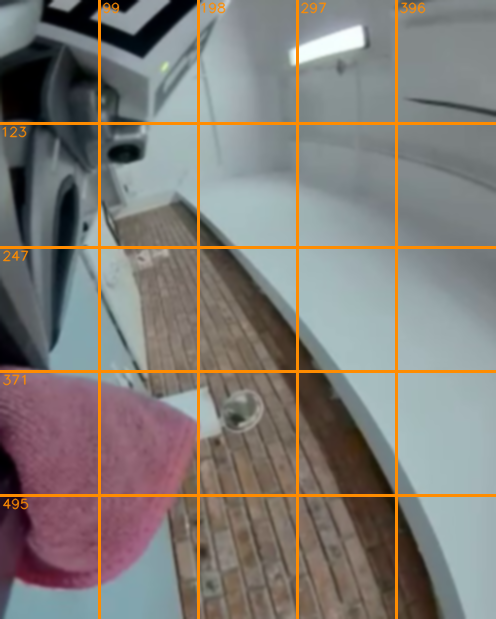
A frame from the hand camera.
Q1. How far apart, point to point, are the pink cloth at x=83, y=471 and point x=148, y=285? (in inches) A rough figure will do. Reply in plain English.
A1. Looks like 70 in.

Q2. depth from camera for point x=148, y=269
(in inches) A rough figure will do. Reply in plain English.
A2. About 77 in from the camera.

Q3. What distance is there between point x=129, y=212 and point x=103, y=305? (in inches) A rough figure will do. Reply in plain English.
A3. roughly 132 in

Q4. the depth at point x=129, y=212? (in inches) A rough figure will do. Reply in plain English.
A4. About 138 in.

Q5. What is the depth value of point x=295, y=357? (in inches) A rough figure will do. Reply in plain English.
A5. Approximately 44 in.

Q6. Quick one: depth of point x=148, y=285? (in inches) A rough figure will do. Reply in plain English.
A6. Maybe 68 in.

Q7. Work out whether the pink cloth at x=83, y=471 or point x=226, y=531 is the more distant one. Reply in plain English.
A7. Point x=226, y=531, I'd say.

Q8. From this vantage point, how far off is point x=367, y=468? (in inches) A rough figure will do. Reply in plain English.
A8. The camera is 29 in from point x=367, y=468.

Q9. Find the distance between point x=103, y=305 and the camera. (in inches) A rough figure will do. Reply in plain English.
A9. I'd estimate 26 in.

